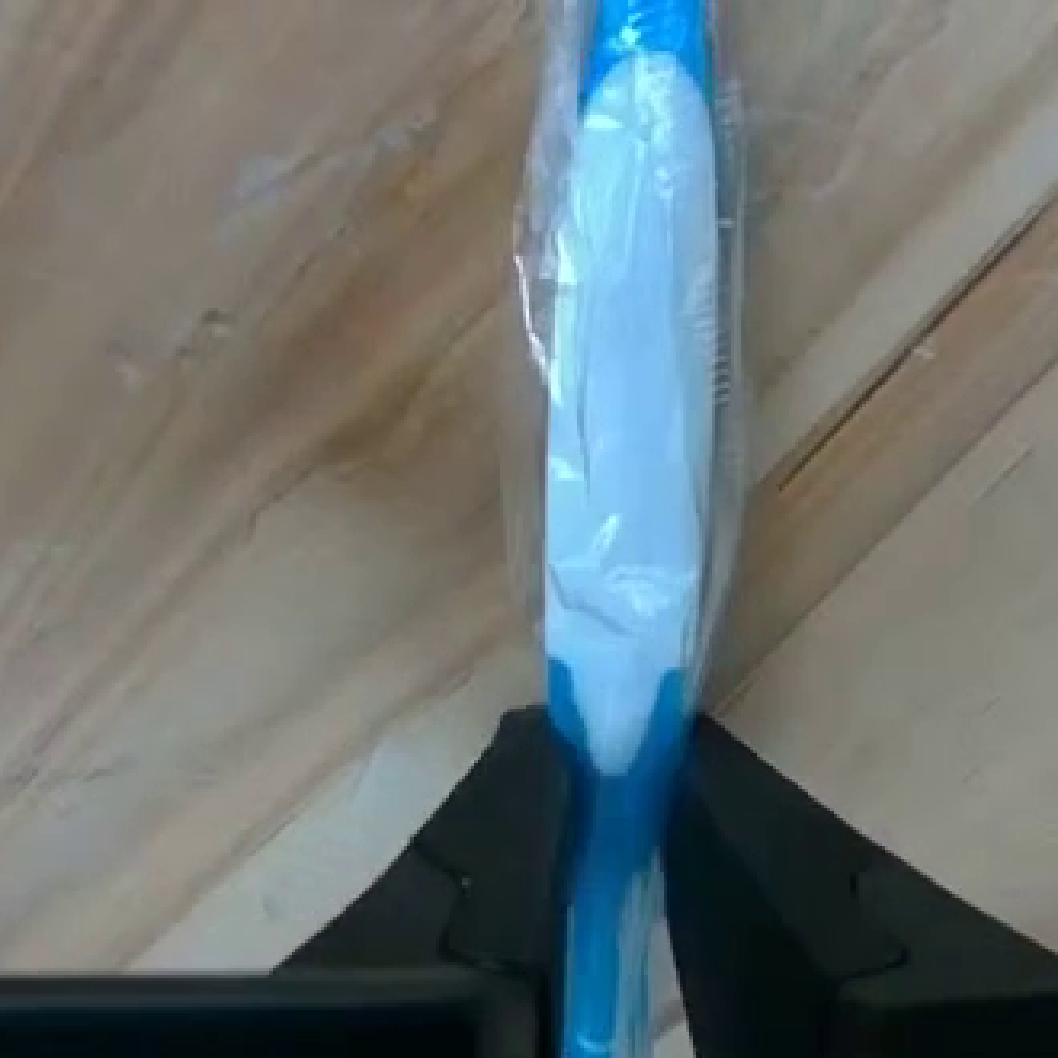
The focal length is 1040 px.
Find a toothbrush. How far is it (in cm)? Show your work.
Location: (639, 222)
Endpoints: (548, 575), (705, 578)
Size in pixels = sqrt((705 - 548)^2 + (578 - 575)^2) = 157 px
Physical size: about 1.3 cm
Distance from the camera = focal length * physical size / size in pixels = 1040 * 1.3 / 157 = 8.6 cm
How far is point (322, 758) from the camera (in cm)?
10.7
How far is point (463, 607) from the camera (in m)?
0.099
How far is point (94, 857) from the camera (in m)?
0.112
